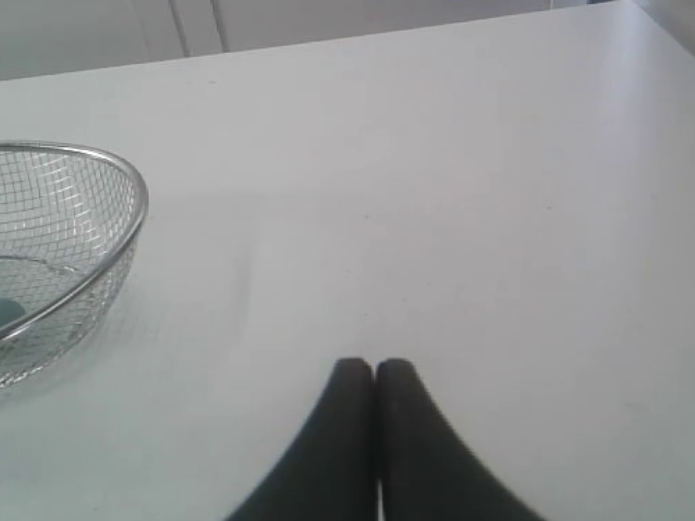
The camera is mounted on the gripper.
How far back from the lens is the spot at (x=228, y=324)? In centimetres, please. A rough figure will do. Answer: ~38 centimeters.
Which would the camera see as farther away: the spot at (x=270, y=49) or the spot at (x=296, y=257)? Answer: The spot at (x=270, y=49).
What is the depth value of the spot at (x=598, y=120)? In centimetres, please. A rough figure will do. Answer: ~51 centimeters.
